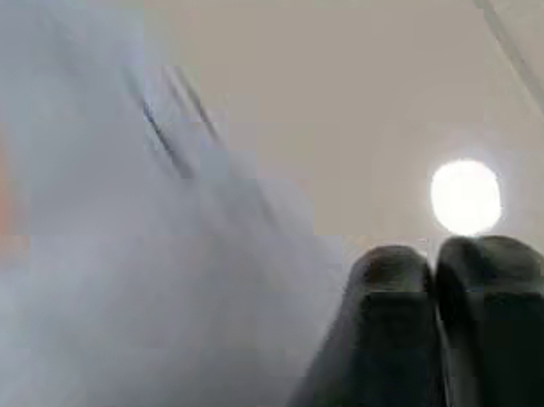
Please tell me the depth of the spot at (514,377) as seen from the camera.
About 6.3 centimeters.
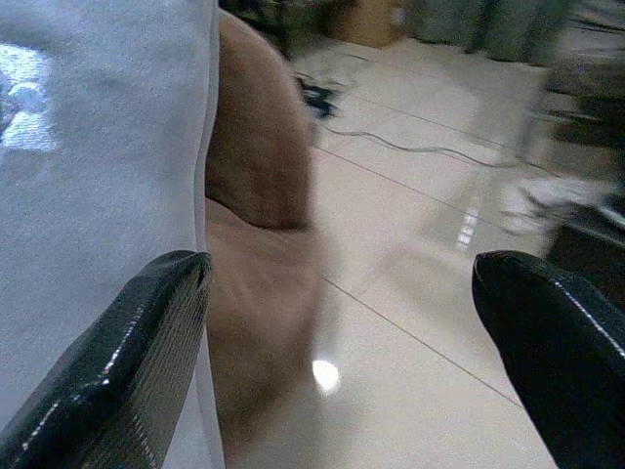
Please tell me the depth of the spot at (340,274) as seen from the camera.
About 104.5 centimeters.
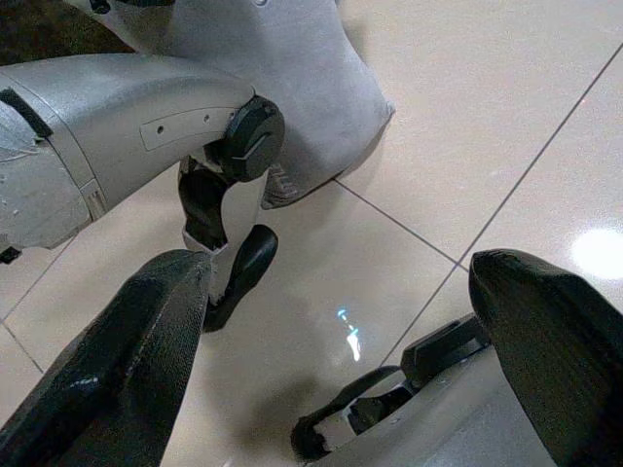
Please tell me the depth of the spot at (215,100) as seen from the camera.
About 31.7 centimeters.
